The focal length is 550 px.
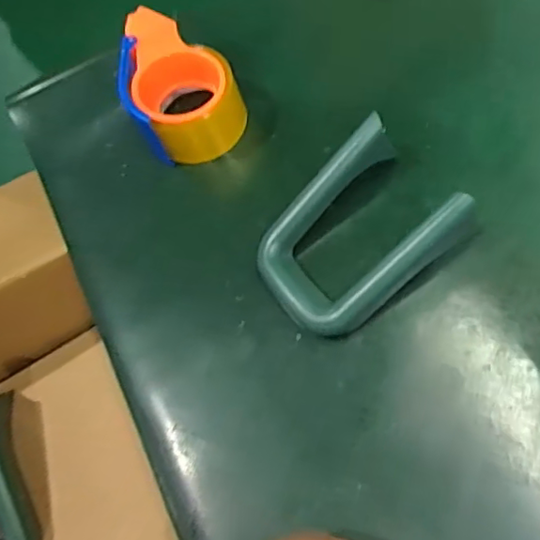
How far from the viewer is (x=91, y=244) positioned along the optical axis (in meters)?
0.536

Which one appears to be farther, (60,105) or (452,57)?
(60,105)

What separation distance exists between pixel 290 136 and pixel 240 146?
0.052m

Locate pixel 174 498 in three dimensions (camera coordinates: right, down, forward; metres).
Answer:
(-0.060, 0.151, 0.444)

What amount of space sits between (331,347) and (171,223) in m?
0.186

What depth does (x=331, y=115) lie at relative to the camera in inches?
20.26

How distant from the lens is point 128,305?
49.0 centimetres

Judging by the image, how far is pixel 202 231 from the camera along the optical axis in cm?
51.7

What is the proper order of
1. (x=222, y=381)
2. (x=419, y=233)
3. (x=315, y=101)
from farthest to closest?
(x=315, y=101) > (x=222, y=381) > (x=419, y=233)

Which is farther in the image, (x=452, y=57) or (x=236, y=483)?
(x=452, y=57)

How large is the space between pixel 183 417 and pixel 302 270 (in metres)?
0.135

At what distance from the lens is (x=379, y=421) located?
422 millimetres

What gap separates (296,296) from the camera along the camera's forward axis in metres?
0.451

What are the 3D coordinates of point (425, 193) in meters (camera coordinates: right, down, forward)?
(0.138, -0.066, 0.479)

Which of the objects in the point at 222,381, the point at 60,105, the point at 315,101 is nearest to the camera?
the point at 222,381

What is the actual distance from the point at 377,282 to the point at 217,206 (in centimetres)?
18.0

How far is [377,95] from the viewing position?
0.511 metres

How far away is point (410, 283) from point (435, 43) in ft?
0.845

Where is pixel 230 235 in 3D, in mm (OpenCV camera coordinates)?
(-32, -33, 509)

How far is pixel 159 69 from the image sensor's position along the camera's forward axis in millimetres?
506

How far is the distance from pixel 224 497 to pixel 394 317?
167 mm

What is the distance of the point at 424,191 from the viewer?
47.9 cm
